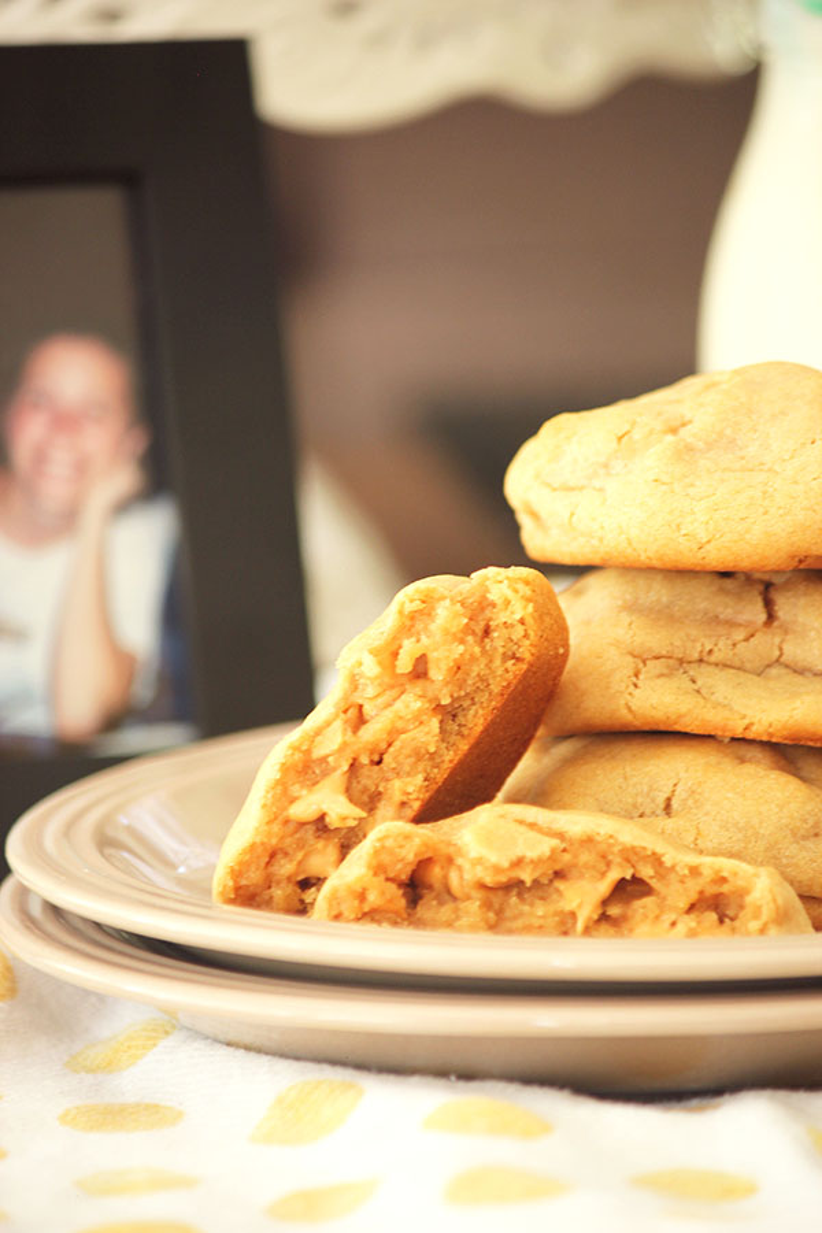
Operator: What length does the broken cookie half at pixel (551, 880) have? Tell me briefly.
Robot: I make the broken cookie half at pixel (551, 880) about 8.0 cm.
Operator: Depth reading at the broken cookie half at pixel (551, 880)? Tell me briefly.
Robot: 37.2 cm.
